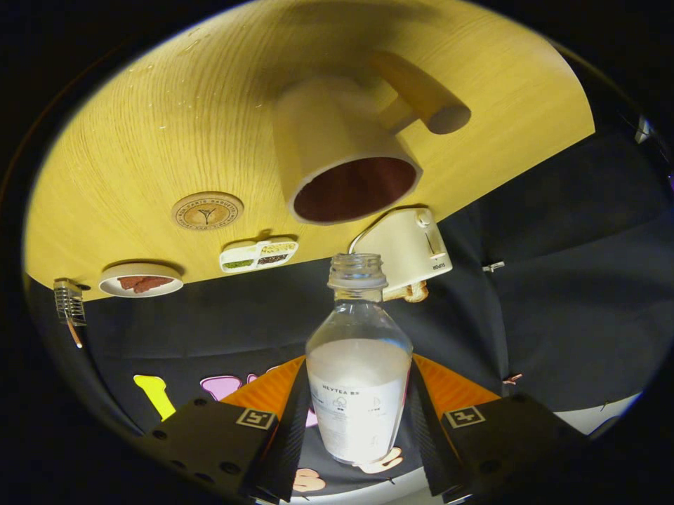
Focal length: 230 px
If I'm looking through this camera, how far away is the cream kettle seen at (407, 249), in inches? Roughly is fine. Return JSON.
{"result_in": 17}

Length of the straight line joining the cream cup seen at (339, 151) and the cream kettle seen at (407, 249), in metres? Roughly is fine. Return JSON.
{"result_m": 0.40}

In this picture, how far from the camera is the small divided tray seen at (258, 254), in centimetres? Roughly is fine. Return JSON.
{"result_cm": 40}

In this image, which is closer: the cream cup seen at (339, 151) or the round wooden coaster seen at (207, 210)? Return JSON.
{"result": "cream cup"}

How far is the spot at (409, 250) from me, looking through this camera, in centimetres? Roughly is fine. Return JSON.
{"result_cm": 44}

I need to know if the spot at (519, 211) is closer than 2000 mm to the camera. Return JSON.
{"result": true}

